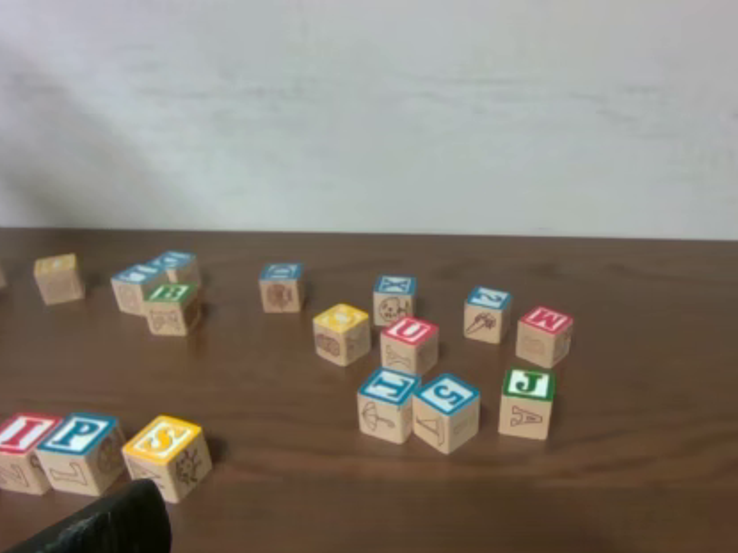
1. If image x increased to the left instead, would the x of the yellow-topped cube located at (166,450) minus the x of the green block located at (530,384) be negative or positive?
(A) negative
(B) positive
B
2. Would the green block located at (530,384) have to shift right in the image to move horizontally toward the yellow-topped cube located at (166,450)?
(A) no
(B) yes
A
